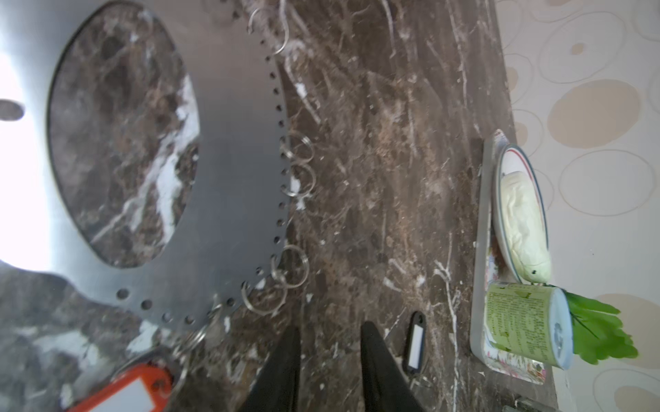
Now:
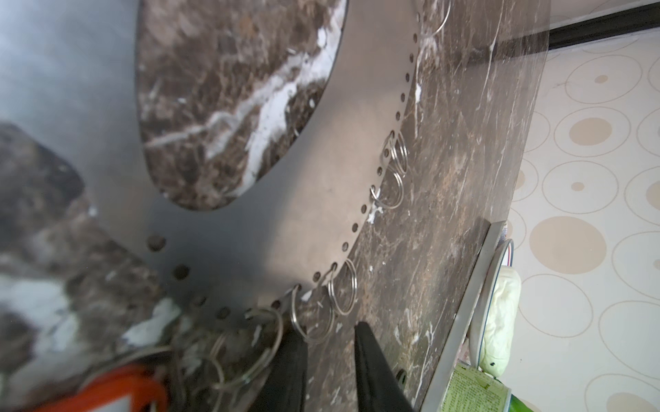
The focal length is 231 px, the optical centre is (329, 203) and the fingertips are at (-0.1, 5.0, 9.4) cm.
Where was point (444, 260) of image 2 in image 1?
[424, 200]
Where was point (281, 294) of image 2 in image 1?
[232, 293]
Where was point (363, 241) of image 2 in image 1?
[301, 226]
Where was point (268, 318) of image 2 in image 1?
[232, 310]
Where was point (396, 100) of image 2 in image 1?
[273, 113]
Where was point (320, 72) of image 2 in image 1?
[192, 134]
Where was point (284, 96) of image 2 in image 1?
[170, 165]
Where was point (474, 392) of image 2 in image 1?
[516, 305]
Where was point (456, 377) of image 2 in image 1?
[495, 299]
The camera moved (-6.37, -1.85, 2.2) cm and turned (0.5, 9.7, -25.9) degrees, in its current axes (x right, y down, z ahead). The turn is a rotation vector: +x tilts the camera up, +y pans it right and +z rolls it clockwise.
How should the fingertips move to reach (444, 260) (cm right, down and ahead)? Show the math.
Match in image 1: (424, 200)
Lens distortion: small
Without the rotation = (424, 200) rotated by (-0.5, -9.7, 25.9) degrees = (374, 233)
Shift in x = 374 - 444 = -70 px
Pixels from centre = 374 - 329 = 45 px
Depth = (focal length × move right - pixels from centre × move ahead) / shift = (231 × (-6.37) - 45 × 2.2) / (-70) = (-1471.47 - 99) / (-70) = -1570.47 / (-70) = 22.4 cm
Right of the camera ≈ 11.2 cm
Down from the camera ≈ 5.1 cm
From the fingertips = (right, down, depth) - fingertips = (11.2, 5.1, 22.4) - (-0.1, 5.0, 9.4) = (11.3, 0.1, 13.0) cm
Between the fingers? no
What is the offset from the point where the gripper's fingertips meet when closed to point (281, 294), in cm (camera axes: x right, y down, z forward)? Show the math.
Match in image 1: (232, 293)
Lens distortion: small
Without the rotation = (232, 293) rotated by (-0.5, -9.7, 25.9) degrees = (148, 239)
Shift in x = 148 - 281 = -133 px
Pixels from centre = 148 - 329 = -181 px
Depth = (focal length × move right - pixels from centre × move ahead) / shift = (231 × (-6.37) - (-181) × 2.2) / (-133) = (-1471.47 - (-398.2)) / (-133) = -1073.27 / (-133) = 8.1 cm
Right of the camera ≈ -1.7 cm
Down from the camera ≈ 3.0 cm
From the fingertips = (right, down, depth) - fingertips = (-1.7, 3.0, 8.1) - (-0.1, 5.0, 9.4) = (-1.6, -2.0, -1.3) cm
Between the fingers? no
